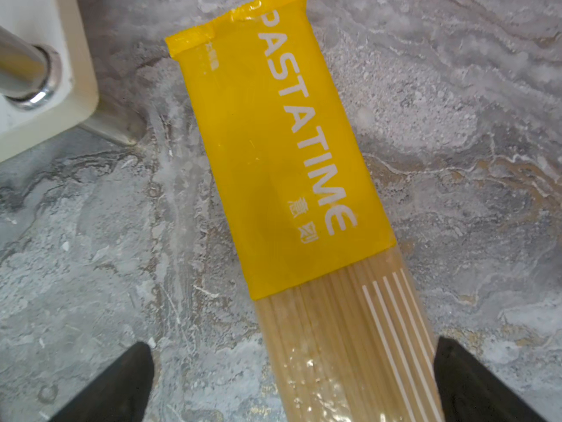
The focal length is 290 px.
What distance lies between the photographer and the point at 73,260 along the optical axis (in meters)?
0.199

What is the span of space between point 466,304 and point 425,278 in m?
0.024

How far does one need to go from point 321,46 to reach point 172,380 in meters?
0.216

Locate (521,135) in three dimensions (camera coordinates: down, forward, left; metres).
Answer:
(-0.041, 0.158, -0.137)

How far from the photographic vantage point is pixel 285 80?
0.159 metres

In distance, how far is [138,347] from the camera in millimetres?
90

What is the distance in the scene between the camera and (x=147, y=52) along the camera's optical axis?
0.203 metres

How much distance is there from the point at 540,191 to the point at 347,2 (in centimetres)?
15.8

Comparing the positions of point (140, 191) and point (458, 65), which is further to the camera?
point (140, 191)

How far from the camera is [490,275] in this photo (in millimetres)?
156

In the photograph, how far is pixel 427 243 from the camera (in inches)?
6.42

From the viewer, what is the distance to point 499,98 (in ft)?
0.531

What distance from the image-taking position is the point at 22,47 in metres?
0.121

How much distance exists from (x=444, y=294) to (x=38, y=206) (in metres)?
0.267

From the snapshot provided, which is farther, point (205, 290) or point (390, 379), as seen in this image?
point (205, 290)

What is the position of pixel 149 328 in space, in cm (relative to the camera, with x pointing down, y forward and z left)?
(6.7, 18.6, 8.1)

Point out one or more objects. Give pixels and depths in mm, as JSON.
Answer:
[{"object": "lone PASTATIME bag", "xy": [286, 140], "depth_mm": 155}, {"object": "marble floor", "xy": [524, 162], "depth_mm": 157}]
